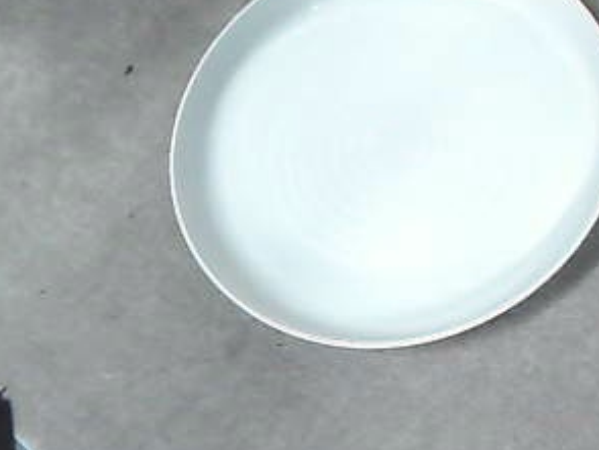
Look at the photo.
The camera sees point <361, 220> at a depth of 14.6 inches.
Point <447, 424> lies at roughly 13.1 inches from the camera.
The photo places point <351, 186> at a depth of 14.9 inches.
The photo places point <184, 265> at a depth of 15.4 inches.
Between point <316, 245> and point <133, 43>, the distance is 5.9 inches.
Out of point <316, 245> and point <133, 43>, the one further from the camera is point <133, 43>.
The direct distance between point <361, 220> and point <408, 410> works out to 3.1 inches.
